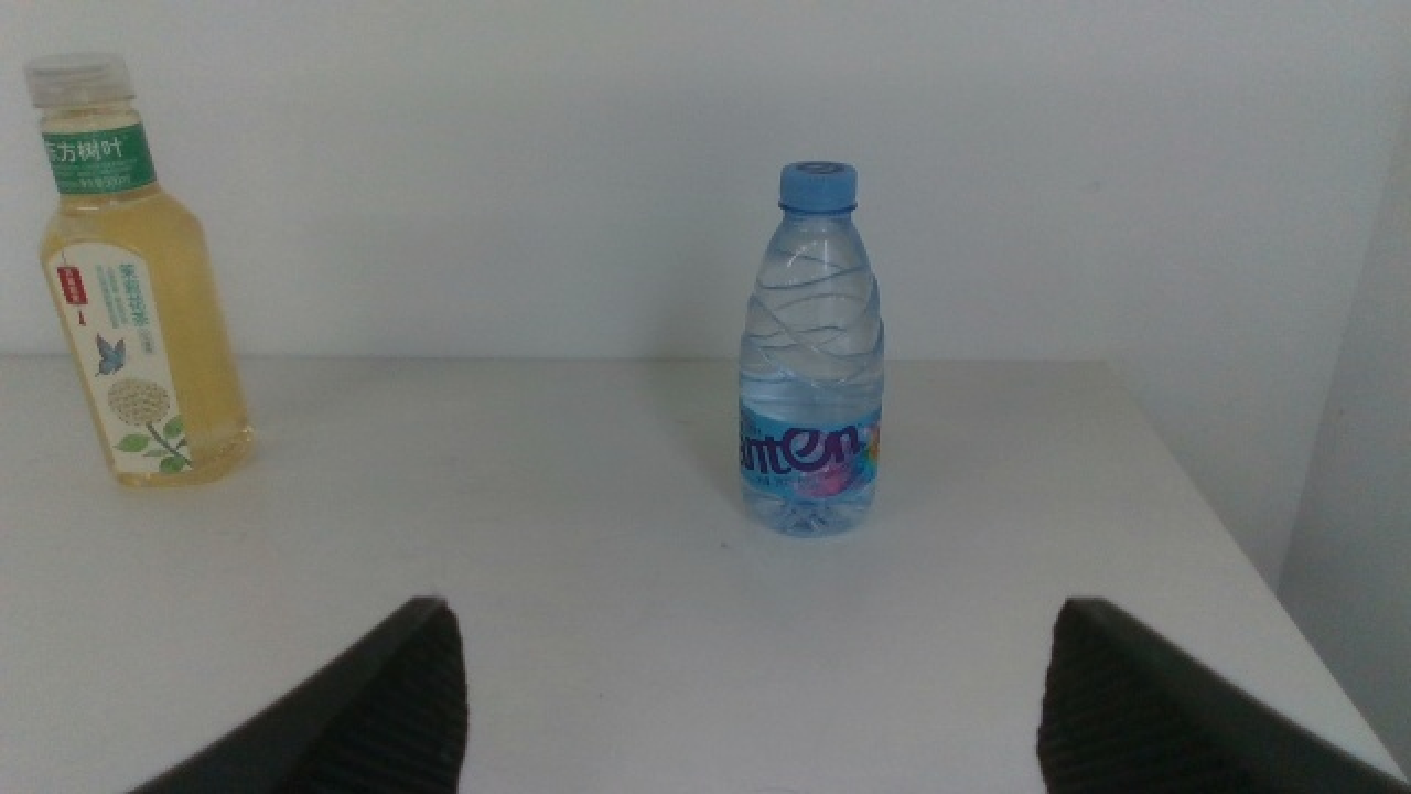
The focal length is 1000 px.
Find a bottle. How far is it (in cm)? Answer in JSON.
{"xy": [124, 261], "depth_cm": 45.6}
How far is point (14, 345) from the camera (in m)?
0.673
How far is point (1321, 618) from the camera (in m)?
0.643
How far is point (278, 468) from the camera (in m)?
0.525
